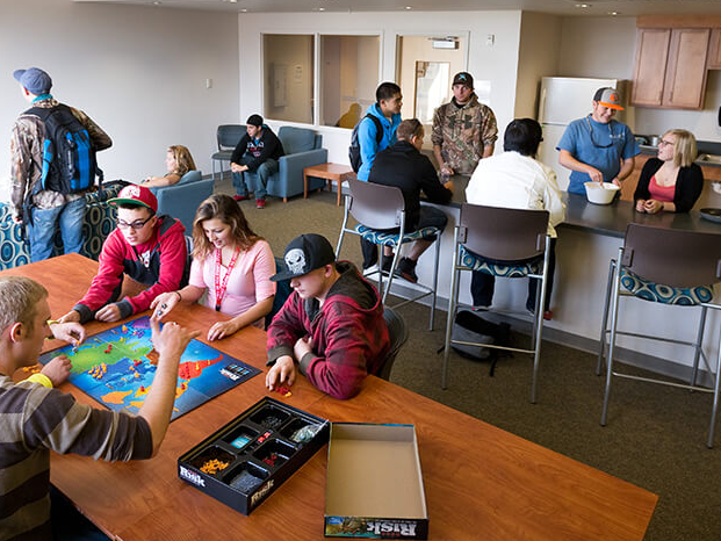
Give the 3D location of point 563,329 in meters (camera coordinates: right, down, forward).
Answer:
(1.31, 0.37, 4.27)

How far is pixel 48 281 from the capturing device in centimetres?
301

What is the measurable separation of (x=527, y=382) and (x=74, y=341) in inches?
98.4

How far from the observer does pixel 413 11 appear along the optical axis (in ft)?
24.2

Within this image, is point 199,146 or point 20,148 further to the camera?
point 199,146

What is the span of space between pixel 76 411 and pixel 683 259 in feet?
8.90

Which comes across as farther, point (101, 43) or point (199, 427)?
point (101, 43)

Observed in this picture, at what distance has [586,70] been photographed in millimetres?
7586

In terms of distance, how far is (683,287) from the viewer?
3.17m

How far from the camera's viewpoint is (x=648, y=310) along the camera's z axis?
3.90 metres

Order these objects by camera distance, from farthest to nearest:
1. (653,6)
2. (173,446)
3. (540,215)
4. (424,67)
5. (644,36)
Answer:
(424,67) → (644,36) → (653,6) → (540,215) → (173,446)

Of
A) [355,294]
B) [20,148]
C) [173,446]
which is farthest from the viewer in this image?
[20,148]

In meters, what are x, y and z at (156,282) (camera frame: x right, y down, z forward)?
(-0.96, 0.05, 3.08)

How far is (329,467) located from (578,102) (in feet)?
20.7

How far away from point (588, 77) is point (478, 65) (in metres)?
1.39

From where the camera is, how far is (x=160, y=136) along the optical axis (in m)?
8.55

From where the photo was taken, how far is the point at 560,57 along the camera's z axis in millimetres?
7783

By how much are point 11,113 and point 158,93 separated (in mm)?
1955

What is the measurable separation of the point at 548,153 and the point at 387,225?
4151 mm

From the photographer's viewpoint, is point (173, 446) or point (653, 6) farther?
point (653, 6)

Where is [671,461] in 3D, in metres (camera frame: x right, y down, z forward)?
(1.45, 0.89, 3.12)

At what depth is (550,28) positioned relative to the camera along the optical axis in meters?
7.48

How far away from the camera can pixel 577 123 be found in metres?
4.48
